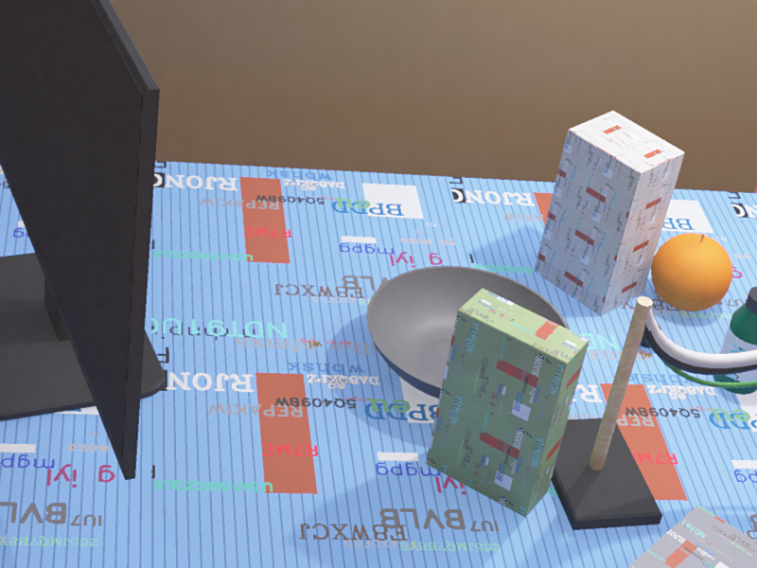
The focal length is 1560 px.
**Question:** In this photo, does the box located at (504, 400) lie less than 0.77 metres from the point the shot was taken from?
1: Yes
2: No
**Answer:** 2

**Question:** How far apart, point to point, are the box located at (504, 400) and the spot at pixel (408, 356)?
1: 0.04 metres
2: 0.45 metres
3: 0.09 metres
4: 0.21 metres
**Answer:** 4

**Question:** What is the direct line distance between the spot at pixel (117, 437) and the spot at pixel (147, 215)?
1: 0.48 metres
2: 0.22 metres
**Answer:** 2

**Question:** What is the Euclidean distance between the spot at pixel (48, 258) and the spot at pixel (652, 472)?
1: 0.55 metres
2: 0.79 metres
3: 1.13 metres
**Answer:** 1

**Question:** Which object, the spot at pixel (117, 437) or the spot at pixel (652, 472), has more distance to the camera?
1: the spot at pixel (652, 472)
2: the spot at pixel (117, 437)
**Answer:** 1

